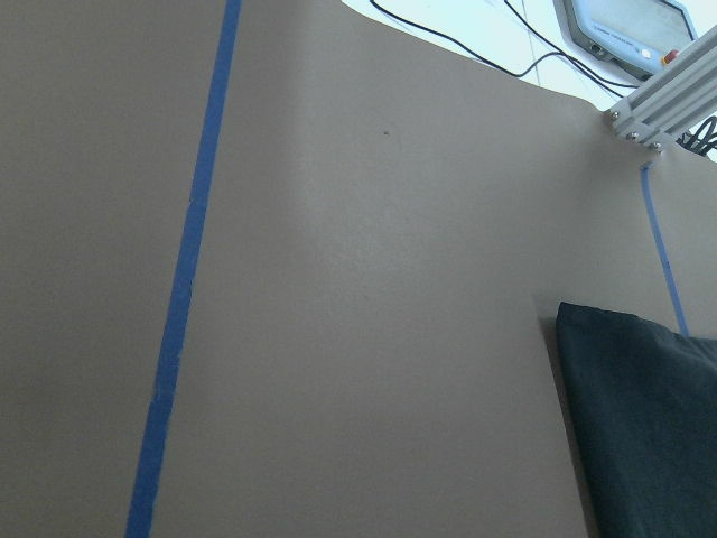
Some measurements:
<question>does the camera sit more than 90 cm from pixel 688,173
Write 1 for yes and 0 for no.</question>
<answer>0</answer>
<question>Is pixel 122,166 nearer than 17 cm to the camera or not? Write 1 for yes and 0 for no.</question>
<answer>0</answer>
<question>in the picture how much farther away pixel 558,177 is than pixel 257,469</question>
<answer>The camera's distance to pixel 558,177 is greater than its distance to pixel 257,469 by 19.8 cm.</answer>
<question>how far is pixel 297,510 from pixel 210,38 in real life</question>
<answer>A string stretched from pixel 210,38 to pixel 297,510 would measure 29.5 cm.</answer>
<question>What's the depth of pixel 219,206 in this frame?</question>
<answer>Pixel 219,206 is at a depth of 29.9 cm.</answer>
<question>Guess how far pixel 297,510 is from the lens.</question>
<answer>Pixel 297,510 is at a depth of 24.9 cm.</answer>
